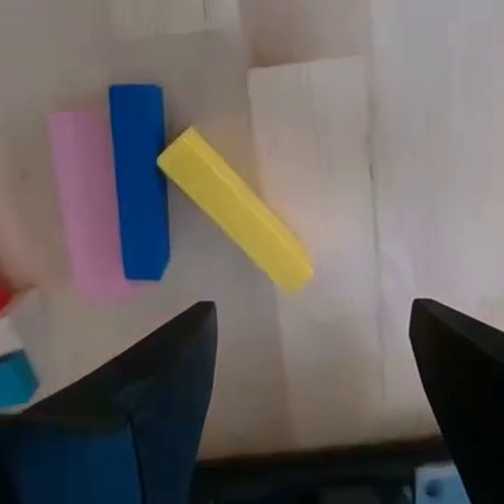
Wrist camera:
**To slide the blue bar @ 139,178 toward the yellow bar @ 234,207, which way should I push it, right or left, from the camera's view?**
Right

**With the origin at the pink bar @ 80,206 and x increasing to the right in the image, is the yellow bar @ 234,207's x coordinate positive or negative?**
Positive

